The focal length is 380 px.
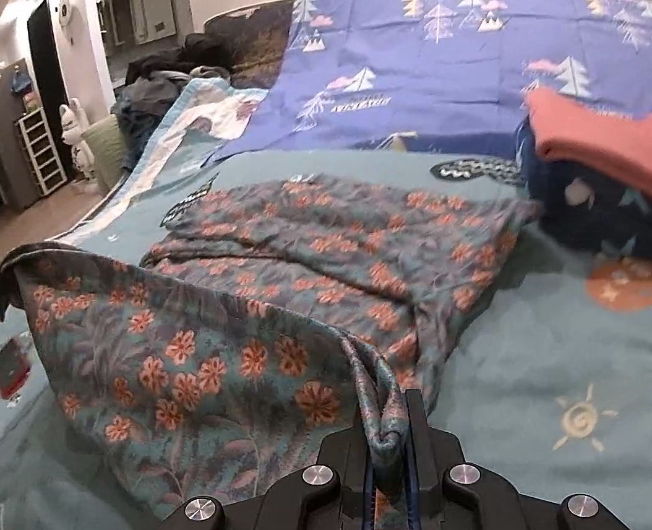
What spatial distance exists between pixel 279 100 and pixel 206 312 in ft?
3.658

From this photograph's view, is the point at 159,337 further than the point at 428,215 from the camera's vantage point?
No

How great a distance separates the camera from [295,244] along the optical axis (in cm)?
37.5

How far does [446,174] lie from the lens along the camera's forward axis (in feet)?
1.621

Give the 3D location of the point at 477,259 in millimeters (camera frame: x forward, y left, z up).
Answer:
(281, -117, 6)

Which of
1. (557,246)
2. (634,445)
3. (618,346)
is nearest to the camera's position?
(634,445)

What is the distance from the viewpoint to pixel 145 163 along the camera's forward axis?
1117mm

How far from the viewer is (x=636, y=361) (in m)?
0.201

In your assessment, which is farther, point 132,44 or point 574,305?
point 132,44

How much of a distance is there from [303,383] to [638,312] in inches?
10.97

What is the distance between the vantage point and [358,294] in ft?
1.029

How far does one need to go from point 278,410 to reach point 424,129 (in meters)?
0.752

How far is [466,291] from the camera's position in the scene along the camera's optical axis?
266 millimetres

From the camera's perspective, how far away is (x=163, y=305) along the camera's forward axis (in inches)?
8.28

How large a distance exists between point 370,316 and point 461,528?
0.748 ft

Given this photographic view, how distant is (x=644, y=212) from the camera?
280mm

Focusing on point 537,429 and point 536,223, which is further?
point 536,223

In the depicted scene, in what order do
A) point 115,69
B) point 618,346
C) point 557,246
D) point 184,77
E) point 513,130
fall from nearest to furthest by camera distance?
point 618,346 → point 557,246 → point 513,130 → point 184,77 → point 115,69

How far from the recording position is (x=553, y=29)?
81.0cm

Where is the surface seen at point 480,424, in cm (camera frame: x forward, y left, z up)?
(19.9, -9.0, -9.4)

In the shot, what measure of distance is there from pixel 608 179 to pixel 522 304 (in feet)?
0.539

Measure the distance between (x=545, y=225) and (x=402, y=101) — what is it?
25.74 inches

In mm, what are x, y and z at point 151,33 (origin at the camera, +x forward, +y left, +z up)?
(3070, 1853, 2346)
